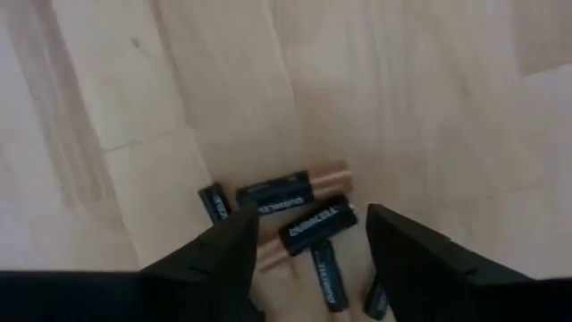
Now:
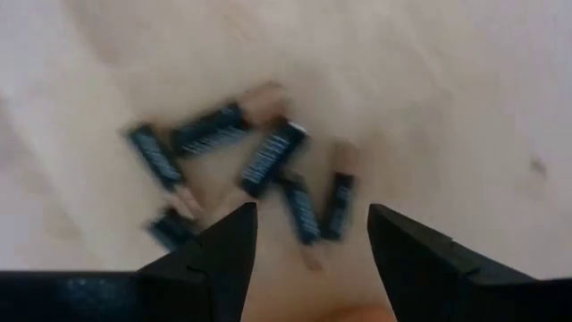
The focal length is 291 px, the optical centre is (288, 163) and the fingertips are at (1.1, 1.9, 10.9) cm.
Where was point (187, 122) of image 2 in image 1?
[253, 184]
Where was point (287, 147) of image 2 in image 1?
[333, 214]
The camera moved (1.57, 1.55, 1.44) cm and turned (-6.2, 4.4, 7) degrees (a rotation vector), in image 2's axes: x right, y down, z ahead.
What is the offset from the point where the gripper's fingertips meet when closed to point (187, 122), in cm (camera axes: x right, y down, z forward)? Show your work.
Same point in image 1: (253, 184)
Lens distortion: small
Without the rotation = (253, 184) rotated by (6.2, -4.4, -7) degrees = (231, 158)
Shift in x = 231 − 187 = 44 px
Pixels from centre = 231 − 288 = -57 px
Depth = (focal length × move right − pixels from centre × move ahead) / shift = (291 × 1.57 − (-57) × 1.44) / 44 = (456.87 − (-82.08)) / 44 = 538.95 / 44 = 12.2 cm
Right of the camera = (x − centre x) × depth / focal length = (187 − 288) × 12.2 / 291 = -4.2 cm
Down from the camera = (y − centre y) × depth / focal length = (122 − 163) × 12.2 / 291 = -1.7 cm
From the fingertips = (right, down, depth) − fingertips = (-4.2, -1.7, 12.2) − (1.1, 1.9, 10.9) = (-5.3, -3.6, 1.3) cm
If I closed now, would that point be between the fingertips? no
